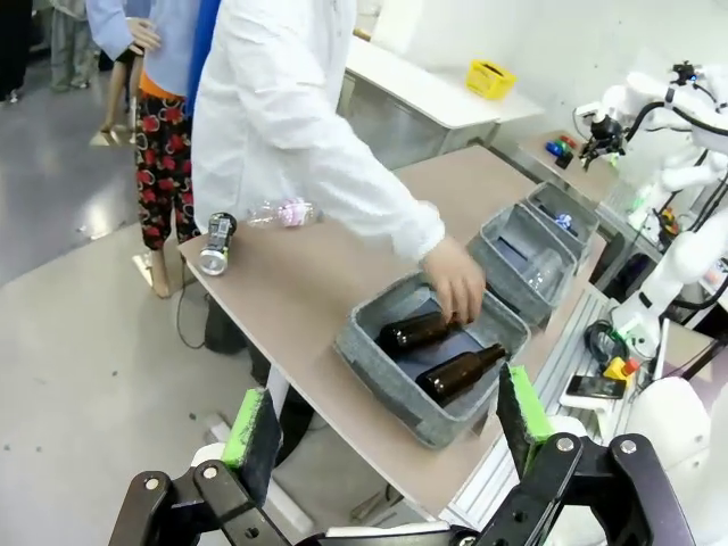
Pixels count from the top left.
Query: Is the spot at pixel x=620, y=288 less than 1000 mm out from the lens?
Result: nope
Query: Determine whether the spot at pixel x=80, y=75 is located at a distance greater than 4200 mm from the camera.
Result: nope
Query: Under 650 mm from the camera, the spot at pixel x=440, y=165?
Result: nope
